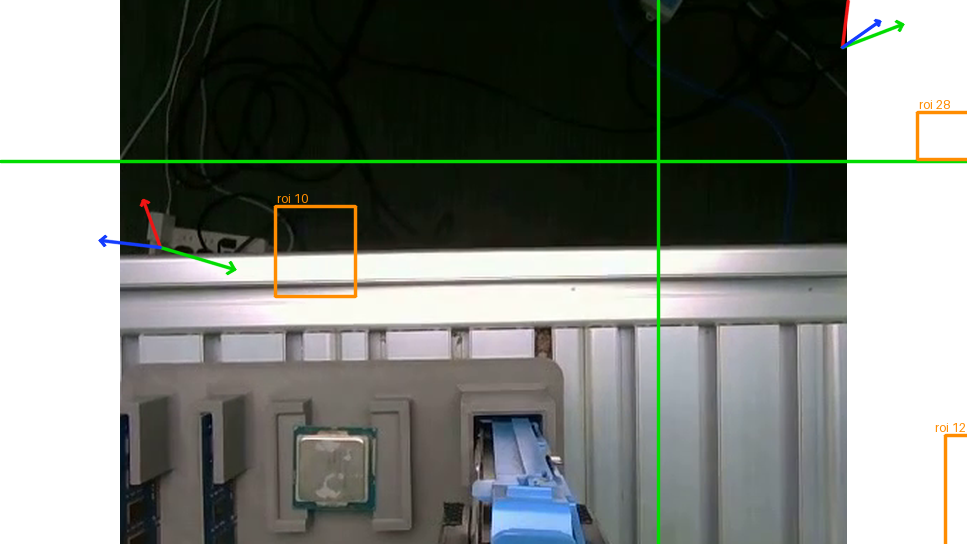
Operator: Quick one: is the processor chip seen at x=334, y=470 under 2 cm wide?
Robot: No.
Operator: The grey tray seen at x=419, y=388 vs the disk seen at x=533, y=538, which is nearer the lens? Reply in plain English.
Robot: The grey tray seen at x=419, y=388 and the disk seen at x=533, y=538 differ in depth, and the closer of them is the disk.
